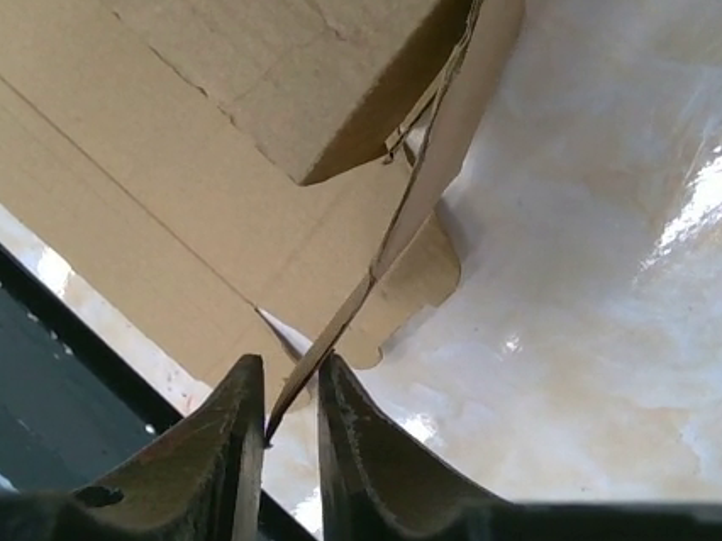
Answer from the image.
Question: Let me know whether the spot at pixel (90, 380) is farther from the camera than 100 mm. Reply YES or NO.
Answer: YES.

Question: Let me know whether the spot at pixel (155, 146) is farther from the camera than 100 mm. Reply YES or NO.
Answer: YES.

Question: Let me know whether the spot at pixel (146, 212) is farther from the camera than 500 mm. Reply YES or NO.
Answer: NO.

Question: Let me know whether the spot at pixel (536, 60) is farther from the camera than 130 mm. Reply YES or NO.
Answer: YES.

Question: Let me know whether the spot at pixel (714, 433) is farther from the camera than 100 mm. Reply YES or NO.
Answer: YES.

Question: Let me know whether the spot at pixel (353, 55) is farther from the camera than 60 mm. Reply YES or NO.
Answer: YES.

